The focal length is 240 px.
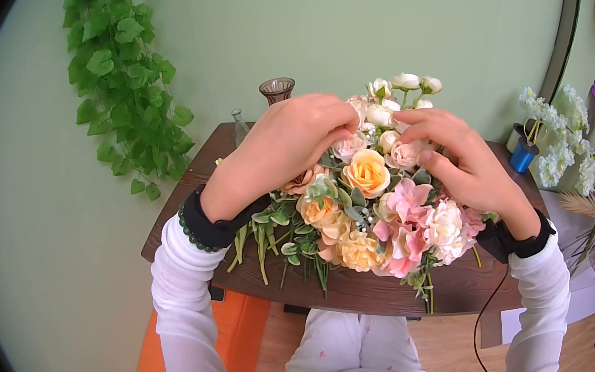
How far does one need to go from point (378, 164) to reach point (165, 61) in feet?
2.224

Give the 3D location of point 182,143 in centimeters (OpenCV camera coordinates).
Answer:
(-43.2, -15.6, 80.9)

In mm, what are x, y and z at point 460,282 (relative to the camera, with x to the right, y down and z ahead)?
(336, 207, 388)

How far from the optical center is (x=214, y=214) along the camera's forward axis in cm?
20.2

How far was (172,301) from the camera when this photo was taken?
238 millimetres

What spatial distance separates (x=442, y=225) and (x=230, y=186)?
18.0cm

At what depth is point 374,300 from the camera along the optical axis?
1.356ft

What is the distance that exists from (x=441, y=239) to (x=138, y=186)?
0.859 m

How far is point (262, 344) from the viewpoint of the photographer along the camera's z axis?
990 millimetres

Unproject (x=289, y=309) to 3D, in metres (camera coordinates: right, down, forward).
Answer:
(-0.056, 0.620, 1.096)

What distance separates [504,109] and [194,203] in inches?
35.72

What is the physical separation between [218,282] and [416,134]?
1.605 ft

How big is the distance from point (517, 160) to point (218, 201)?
85.3 centimetres

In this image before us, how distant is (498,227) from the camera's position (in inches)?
8.22

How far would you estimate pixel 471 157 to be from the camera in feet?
0.541

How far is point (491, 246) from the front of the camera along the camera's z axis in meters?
0.213

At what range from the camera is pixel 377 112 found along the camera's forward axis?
9.70 inches

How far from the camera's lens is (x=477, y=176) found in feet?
0.529
